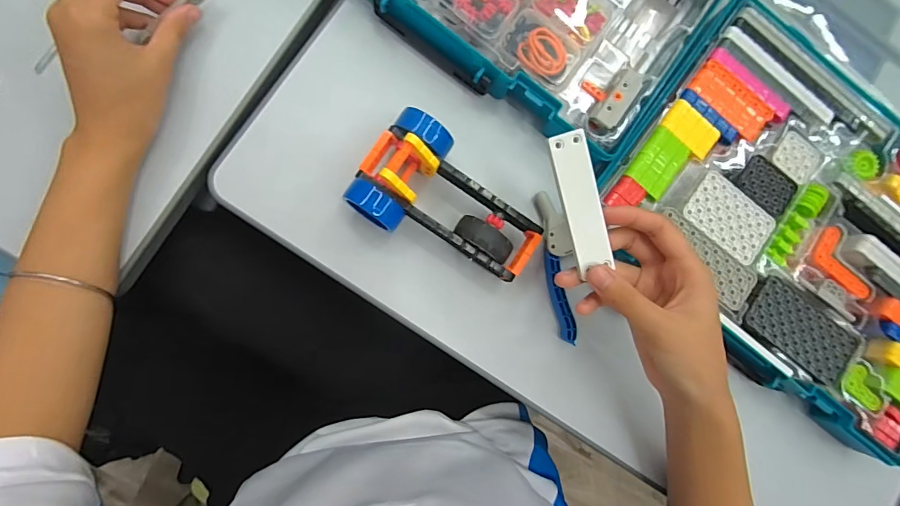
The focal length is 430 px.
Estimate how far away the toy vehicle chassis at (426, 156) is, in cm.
35.0
